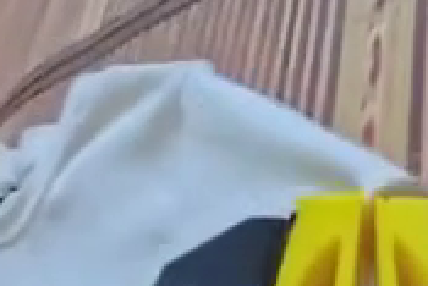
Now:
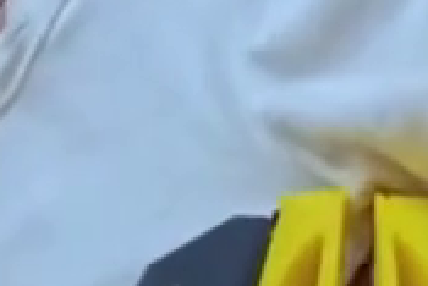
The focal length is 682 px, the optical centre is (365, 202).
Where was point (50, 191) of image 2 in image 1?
out of view
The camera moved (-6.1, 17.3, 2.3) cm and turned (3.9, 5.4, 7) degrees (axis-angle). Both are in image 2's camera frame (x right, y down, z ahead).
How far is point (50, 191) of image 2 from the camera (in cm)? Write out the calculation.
In image 1: out of view, so can't triangulate
Depth ≈ 37.7 cm
